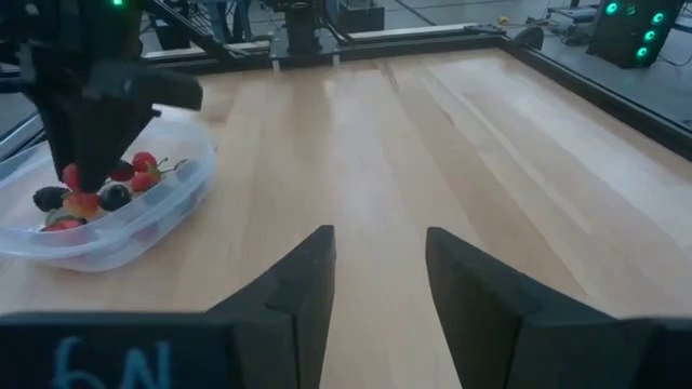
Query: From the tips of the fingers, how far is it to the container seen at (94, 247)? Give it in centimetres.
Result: Measured at the fingertips, my distance to the container seen at (94, 247) is 23.0 centimetres.
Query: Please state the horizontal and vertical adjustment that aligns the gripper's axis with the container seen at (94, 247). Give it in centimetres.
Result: Aligning the claw with the container seen at (94, 247) in the end effector's frame takes 18.7 centimetres to the left and 6.4 centimetres down.
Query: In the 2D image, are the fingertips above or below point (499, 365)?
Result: The fingertips appear above point (499, 365) in the 2D image.
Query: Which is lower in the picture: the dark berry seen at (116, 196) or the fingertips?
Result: The fingertips are lower in the picture.
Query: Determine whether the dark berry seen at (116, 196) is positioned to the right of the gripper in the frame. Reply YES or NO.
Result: NO.
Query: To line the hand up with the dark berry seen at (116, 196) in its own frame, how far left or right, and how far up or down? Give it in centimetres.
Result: The sideways and vertical offset from the gripper's axis to the dark berry seen at (116, 196) is 19.6 centimetres to the left and 4.4 centimetres down.
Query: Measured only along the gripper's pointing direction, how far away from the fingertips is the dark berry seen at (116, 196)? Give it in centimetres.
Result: For the fingertips to be even with the dark berry seen at (116, 196), the arm must advance 16.7 centimetres.
